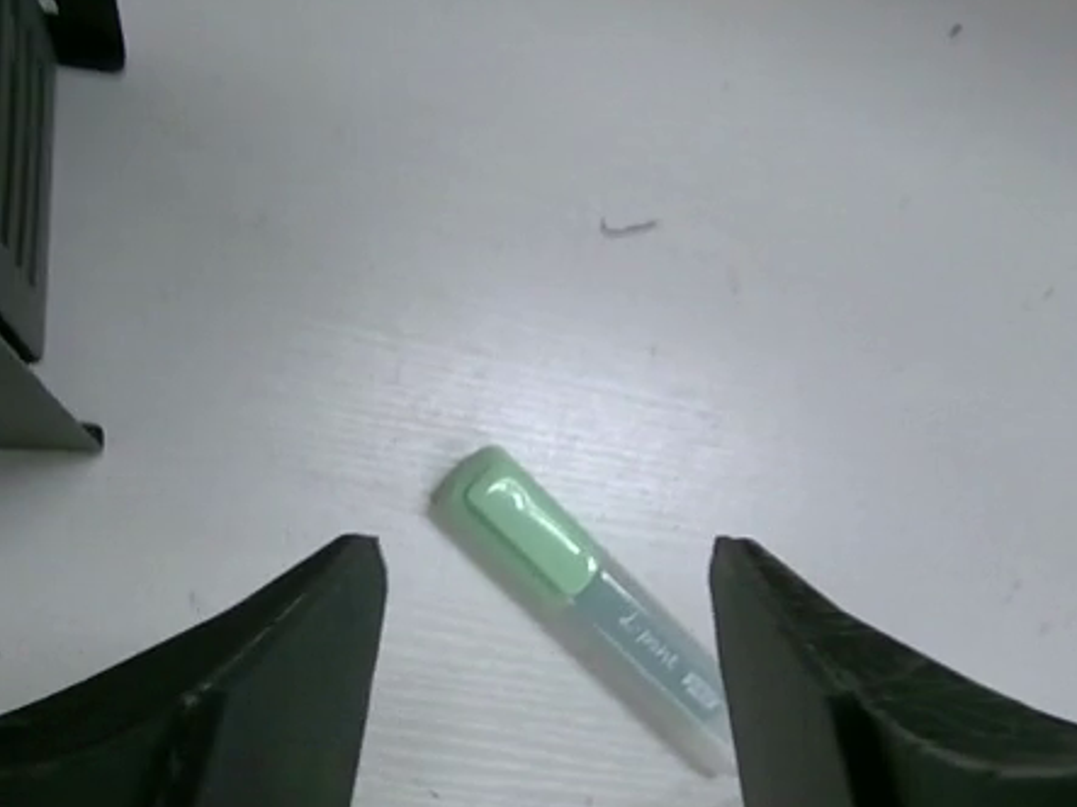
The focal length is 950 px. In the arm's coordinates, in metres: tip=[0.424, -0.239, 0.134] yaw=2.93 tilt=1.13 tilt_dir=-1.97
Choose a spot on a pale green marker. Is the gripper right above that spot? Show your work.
Pale green marker: at (489, 504)
Spot straight below the gripper: (405, 593)
Offset right in the picture ≈ 0.019 m
Offset up in the picture ≈ 0.022 m
Picture right, in the arm's axes = (cos(yaw), sin(yaw)) = (cos(2.93), sin(2.93)) = (-0.978, 0.210)
Picture up, in the arm's axes = (-sin(yaw), cos(yaw)) = (-0.210, -0.978)
Move = offset right × picture right + offset up × picture up = 0.019 × (-0.978, 0.210) + 0.022 × (-0.210, -0.978) = (-0.023, -0.018) m
Goal = tip + move = (0.424, -0.239) + (-0.023, -0.018) = (0.401, -0.257) m
Distance to move = √((-0.023)² + (-0.018)²) = 0.029 m
Lined up (within 0.02 m)? 0.029 ≥ 0.02, so no
